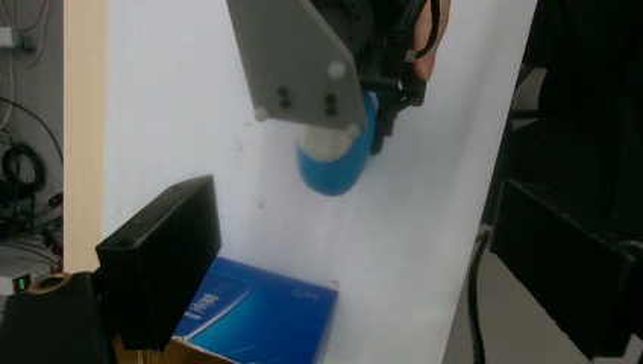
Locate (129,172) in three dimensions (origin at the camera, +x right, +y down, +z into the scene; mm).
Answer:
(-270, -14, 460)

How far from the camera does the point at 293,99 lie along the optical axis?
0.140m

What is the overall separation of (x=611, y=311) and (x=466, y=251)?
1.108ft

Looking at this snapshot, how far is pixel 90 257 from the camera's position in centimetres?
50.4

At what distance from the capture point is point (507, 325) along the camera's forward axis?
103.5 centimetres

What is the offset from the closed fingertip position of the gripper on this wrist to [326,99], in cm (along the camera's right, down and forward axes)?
(-0.8, -4.2, 2.3)

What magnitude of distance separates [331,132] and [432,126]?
0.211 m

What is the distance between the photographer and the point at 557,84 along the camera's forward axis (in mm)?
497

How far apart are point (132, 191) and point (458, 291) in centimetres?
45.1

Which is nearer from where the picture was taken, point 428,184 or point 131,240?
point 131,240

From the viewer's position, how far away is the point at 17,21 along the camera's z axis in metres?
1.266

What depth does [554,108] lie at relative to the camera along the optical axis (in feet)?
1.690

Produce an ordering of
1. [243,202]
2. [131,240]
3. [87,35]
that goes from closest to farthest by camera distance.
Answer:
[131,240]
[243,202]
[87,35]

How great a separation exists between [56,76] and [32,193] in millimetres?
509

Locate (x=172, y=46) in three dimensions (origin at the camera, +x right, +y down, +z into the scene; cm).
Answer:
(-19.0, -17.3, 41.6)

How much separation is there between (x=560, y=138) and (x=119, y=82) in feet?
2.008

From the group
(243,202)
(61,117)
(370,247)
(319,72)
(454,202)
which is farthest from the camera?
(61,117)

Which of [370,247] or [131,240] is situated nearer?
[131,240]

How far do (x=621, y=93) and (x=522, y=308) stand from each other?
2.727 feet

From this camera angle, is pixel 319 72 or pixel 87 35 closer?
pixel 319 72

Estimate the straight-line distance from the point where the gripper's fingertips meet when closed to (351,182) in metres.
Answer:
0.116

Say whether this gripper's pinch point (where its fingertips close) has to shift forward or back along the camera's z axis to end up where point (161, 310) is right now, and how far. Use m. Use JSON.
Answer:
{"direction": "back", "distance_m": 0.042}

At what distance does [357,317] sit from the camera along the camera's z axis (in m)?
0.418

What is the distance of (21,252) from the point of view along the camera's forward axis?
141.3 centimetres

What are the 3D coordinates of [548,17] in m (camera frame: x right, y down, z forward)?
(0.289, -0.211, 0.418)

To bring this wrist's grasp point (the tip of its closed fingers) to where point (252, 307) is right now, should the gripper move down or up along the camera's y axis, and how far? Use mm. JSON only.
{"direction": "down", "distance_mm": 126}

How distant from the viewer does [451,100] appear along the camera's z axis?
35.4cm
